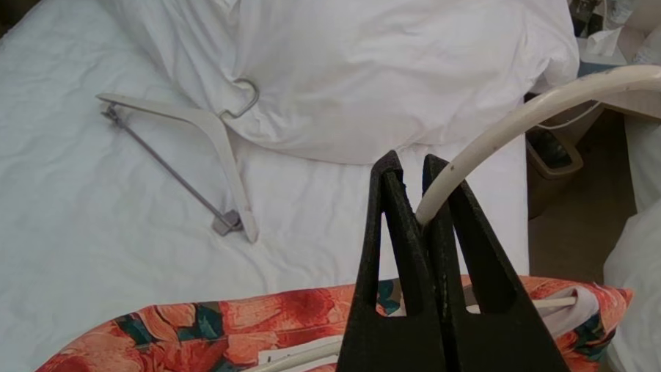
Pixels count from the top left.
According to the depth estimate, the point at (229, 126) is thirty-eight inches from the camera.
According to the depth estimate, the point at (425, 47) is thirty-four inches from the camera.
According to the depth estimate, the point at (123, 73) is forty-two inches from the camera.
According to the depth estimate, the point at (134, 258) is thirty-three inches from the camera.
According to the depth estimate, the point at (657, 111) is fifty-two inches from the camera.
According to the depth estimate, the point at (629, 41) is fifty-six inches from the camera.
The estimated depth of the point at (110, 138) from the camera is thirty-nine inches.
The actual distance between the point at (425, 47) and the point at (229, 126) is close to sixteen inches.
